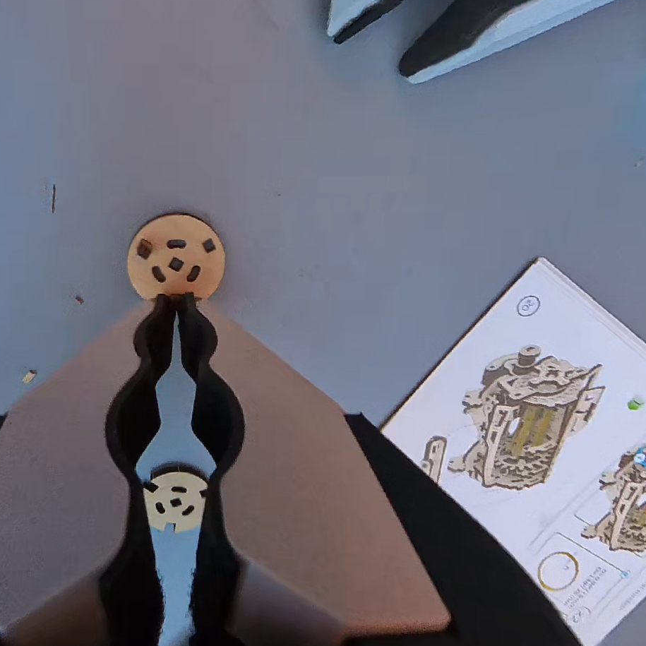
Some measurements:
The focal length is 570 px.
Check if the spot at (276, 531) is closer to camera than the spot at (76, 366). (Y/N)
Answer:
Y
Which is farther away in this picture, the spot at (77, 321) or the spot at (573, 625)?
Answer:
the spot at (573, 625)
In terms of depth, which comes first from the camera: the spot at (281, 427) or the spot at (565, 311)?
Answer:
the spot at (281, 427)
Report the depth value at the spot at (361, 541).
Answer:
7.6 cm
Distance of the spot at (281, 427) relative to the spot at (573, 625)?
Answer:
20.9 cm
